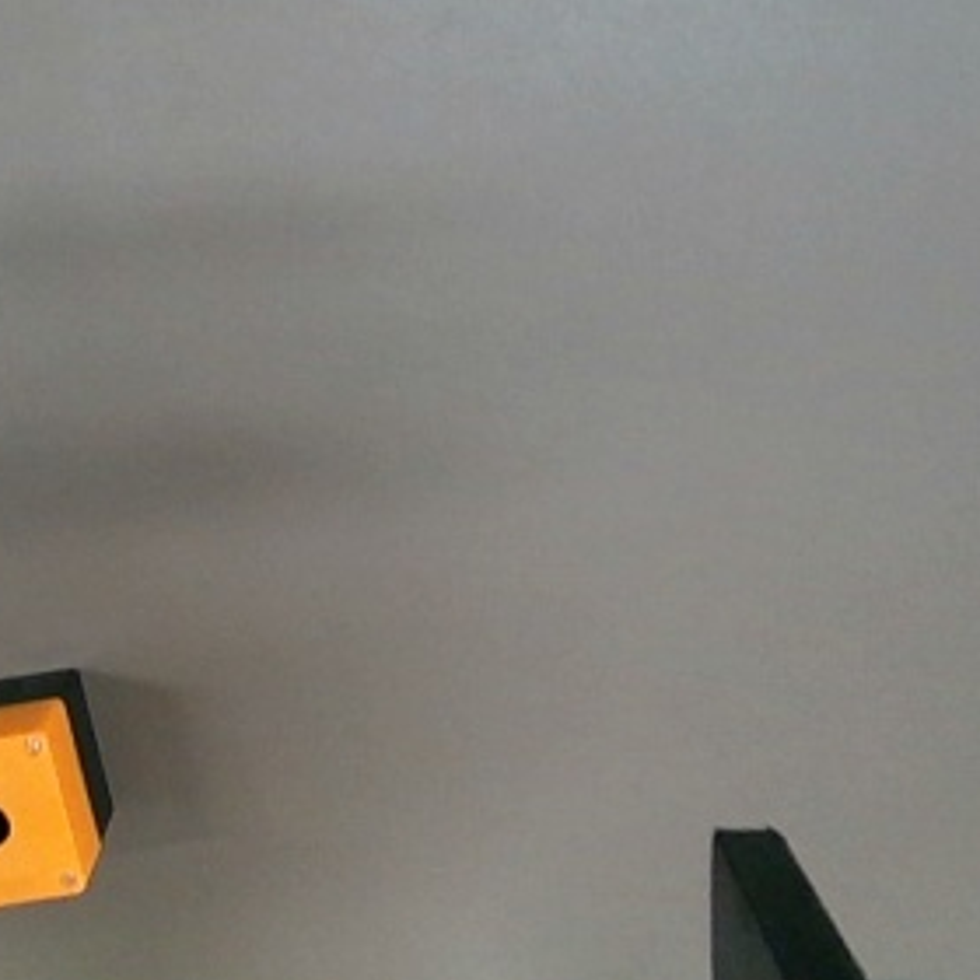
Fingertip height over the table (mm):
427
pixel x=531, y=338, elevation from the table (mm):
0
